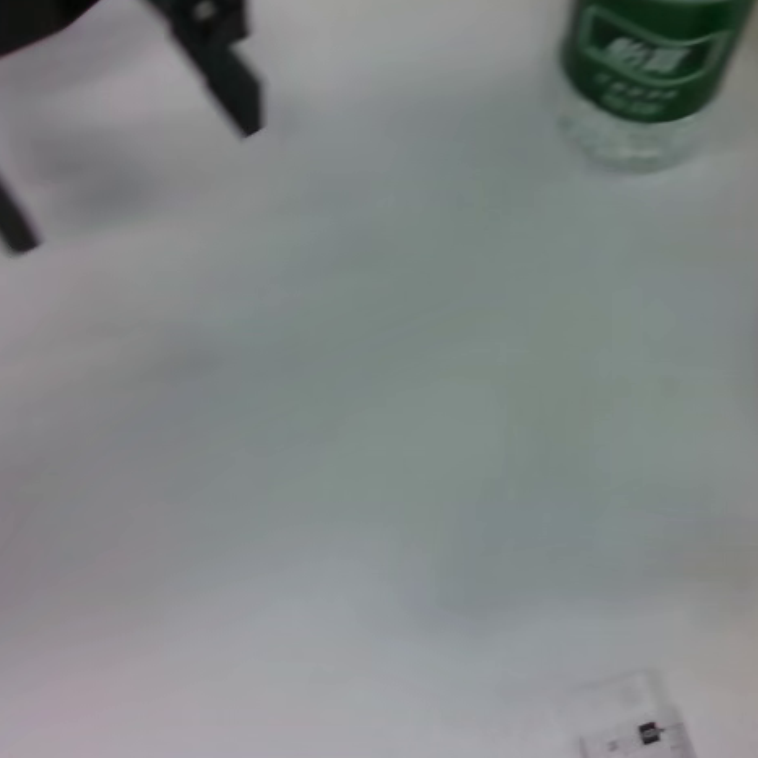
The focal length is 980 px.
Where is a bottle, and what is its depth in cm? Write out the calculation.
Pixel: (650, 46)
Edge pixels: (563, 73), (722, 77)
Apparent size = √((722 − 563)² + (77 − 73)²) = 159 px
True size ≈ 5.3 cm
Depth = focal length × true size ÷ apparent size = 980 × 5.3 ÷ 159 = 32.7 cm
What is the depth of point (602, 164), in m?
0.36
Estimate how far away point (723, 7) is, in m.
0.28
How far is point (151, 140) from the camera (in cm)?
34.6
